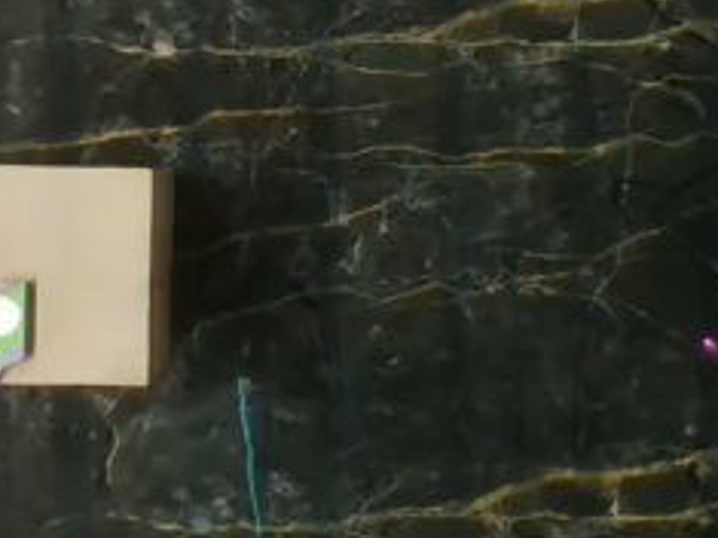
**Question:** Looking at this photo, what's the depth of pixel <633, 145>, in cm?
**Answer:** 42.3 cm

**Question:** How far away from the viewer does pixel <368, 456> sit, in cm?
**Answer:** 42.8 cm

**Question:** Estimate the camera's range to pixel <575, 368>. I need it in cm.
**Answer:** 42.7 cm

**Question:** From where this photo was taken, how far away is pixel <383, 356>, in cm?
**Answer:** 42.6 cm

**Question:** Distance of pixel <426, 123> from the lens, in cm?
**Answer:** 42.2 cm

